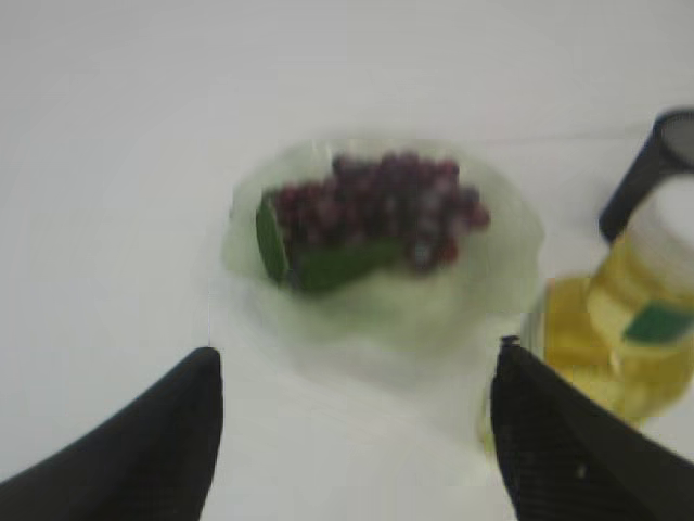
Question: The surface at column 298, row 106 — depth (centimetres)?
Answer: It's roughly 47.6 cm from the lens.

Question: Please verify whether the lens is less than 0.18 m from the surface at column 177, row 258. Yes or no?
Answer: no

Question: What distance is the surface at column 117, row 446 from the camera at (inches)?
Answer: Approximately 3.1 in.

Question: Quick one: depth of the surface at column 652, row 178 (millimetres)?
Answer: It's 367 mm away.

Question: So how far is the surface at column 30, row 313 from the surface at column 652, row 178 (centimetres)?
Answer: About 42.0 cm.

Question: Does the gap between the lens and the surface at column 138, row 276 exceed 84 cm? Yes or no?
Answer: no

